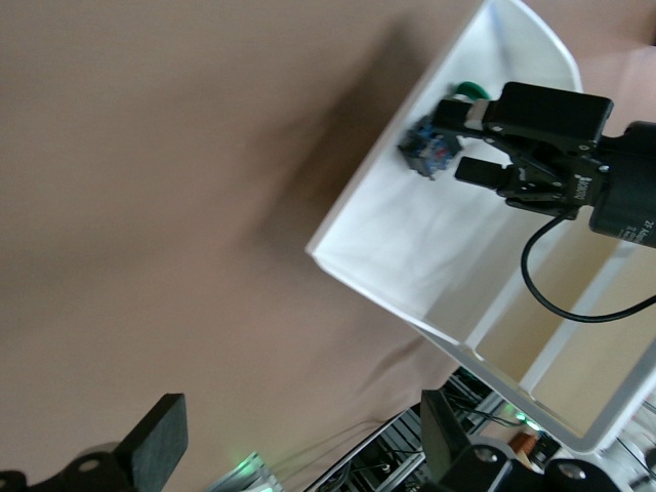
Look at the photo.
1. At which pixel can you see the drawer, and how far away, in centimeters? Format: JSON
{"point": [410, 236], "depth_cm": 42.0}
